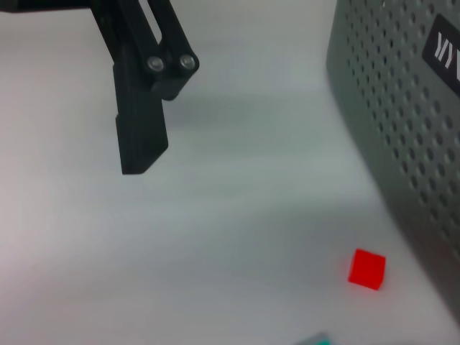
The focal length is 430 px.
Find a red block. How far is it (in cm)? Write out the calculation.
Pixel: (368, 265)
Opposite edges: (362, 285), (373, 253)
Apparent size = √((373 − 362)² + (285 − 253)²) = 34 px
Physical size ≈ 1.7 cm
Distance from the camera = focal length × physical size / apparent size = 430 × 1.7 / 34 = 21.5 cm
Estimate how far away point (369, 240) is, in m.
0.243
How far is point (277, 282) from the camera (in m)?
0.225
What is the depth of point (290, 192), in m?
0.262
